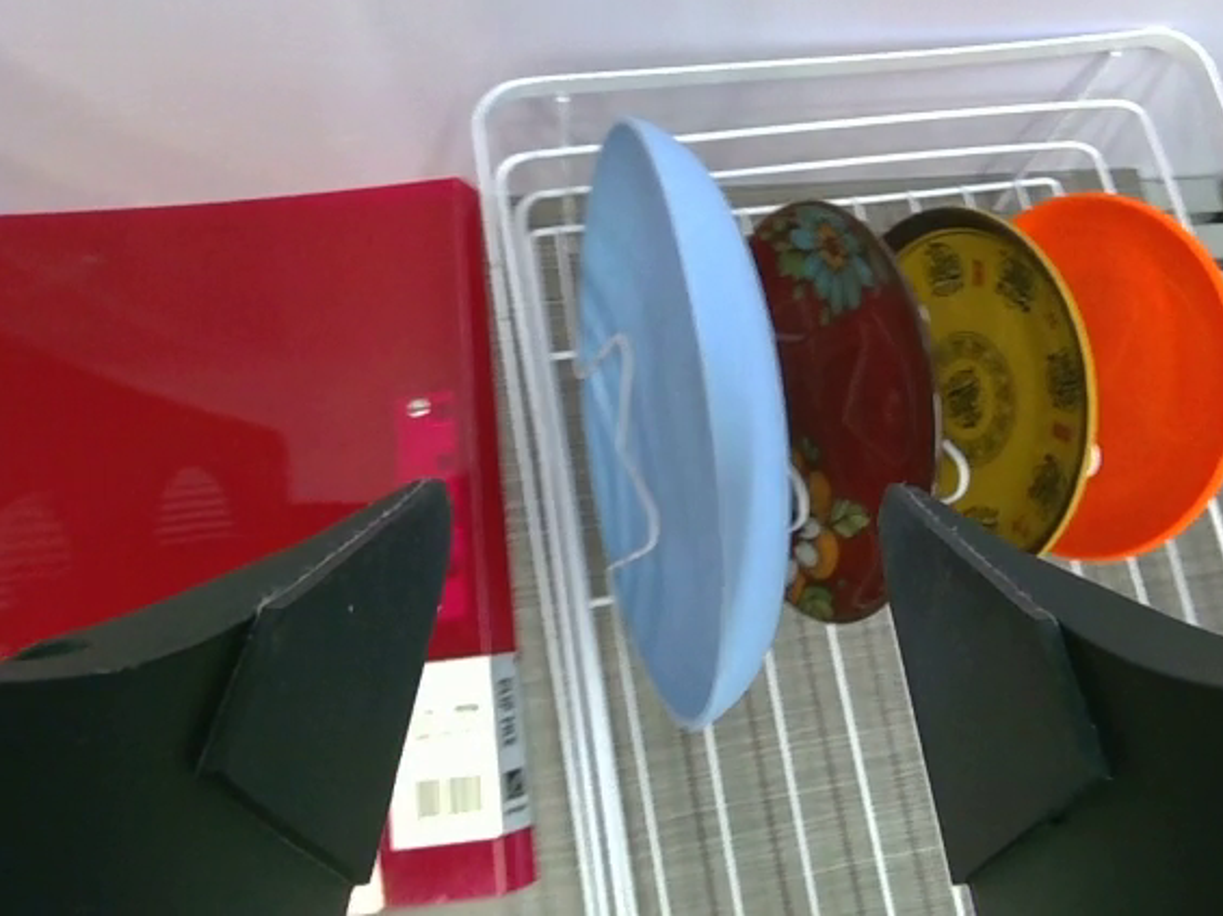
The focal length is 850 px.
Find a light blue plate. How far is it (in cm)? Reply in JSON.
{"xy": [706, 343], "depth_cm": 20.1}
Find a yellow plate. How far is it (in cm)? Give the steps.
Pixel: (1009, 347)
Opposite edges: (965, 207), (1052, 543)
Apparent span = √((1052 - 965)² + (543 - 207)²) = 347 px
True span ≈ 12.9 cm
Depth = focal length · true span / apparent span = 850 · 12.9 / 347 = 31.6 cm
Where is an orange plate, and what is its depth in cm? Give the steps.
Pixel: (1154, 299)
Opposite edges: (1121, 198), (1162, 542)
Apparent span = √((1162 - 1121)² + (542 - 198)²) = 346 px
True span ≈ 13.0 cm
Depth = focal length · true span / apparent span = 850 · 13.0 / 346 = 31.9 cm
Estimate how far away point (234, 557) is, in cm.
35.7
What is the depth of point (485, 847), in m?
0.339
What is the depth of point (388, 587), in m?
0.117
